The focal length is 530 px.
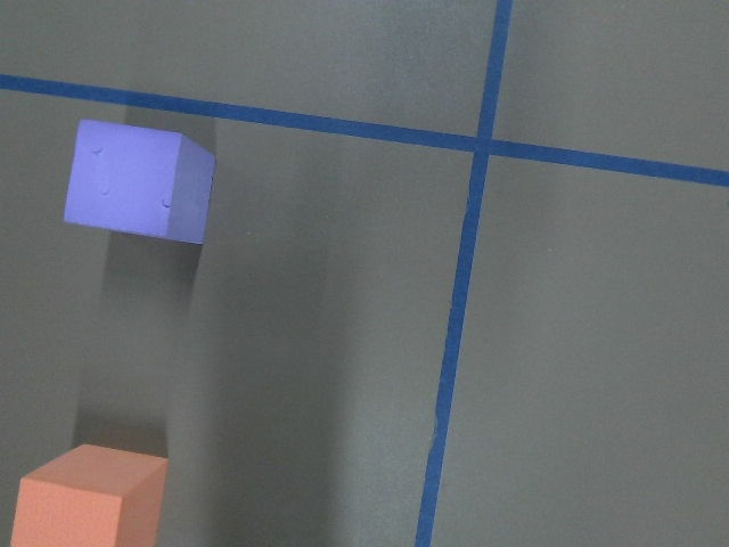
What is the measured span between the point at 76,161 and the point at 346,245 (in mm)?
169

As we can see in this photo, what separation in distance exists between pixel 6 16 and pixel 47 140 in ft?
0.31

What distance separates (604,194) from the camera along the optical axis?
35.1 centimetres

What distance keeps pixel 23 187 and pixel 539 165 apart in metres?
0.35

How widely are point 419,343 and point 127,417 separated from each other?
207 mm

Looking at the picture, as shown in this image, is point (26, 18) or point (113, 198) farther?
point (26, 18)

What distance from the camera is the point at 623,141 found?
35.1cm

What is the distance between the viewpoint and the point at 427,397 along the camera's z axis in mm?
354

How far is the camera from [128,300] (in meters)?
0.36

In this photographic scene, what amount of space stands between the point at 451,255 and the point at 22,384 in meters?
0.31

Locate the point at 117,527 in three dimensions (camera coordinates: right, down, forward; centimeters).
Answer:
(-13.8, 14.3, 29.3)

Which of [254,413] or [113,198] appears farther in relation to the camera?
[254,413]

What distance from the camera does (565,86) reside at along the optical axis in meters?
0.35

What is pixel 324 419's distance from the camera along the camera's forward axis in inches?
14.02

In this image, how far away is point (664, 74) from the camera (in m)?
0.35

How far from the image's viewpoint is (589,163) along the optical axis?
13.83 inches

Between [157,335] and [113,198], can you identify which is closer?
[113,198]

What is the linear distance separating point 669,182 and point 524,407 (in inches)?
7.01

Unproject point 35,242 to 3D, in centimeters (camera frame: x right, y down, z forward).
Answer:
(-22.7, -2.0, 36.2)

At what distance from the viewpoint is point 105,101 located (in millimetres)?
362

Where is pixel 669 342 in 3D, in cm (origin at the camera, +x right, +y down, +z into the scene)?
(20.3, 4.7, 34.9)
